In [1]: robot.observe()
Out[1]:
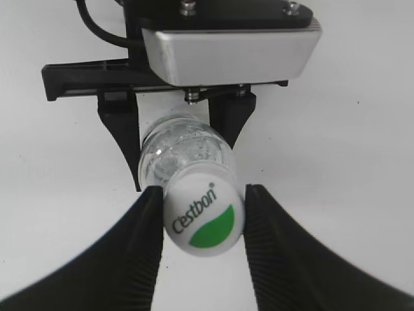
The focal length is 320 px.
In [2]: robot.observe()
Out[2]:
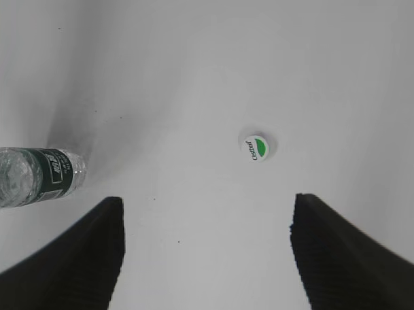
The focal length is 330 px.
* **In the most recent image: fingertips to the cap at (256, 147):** 265 millimeters.
